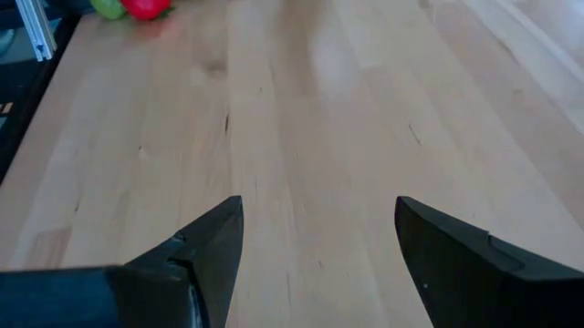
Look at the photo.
Depth-wise, along the approach, the red tomato @ (149, 14) lies in front of the fingers by 0.366 meters.
The in-plane displacement between the gripper axis and the red tomato @ (149, 14) amounts to 0.212 meters to the left and 0.109 meters up.
